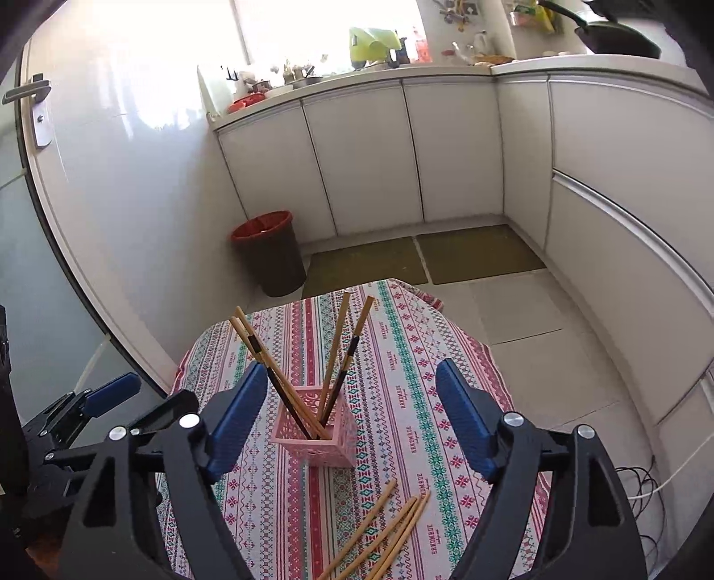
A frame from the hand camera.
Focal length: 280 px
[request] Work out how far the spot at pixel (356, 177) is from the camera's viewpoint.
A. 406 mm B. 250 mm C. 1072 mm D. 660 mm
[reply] C
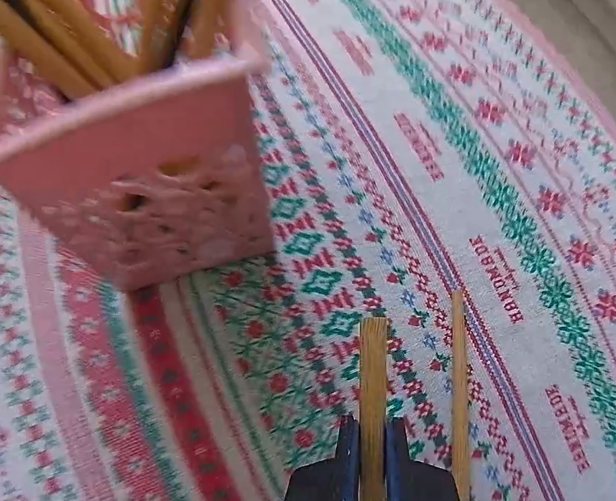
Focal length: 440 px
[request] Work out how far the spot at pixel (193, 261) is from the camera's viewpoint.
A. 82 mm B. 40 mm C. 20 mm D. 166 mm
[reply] D
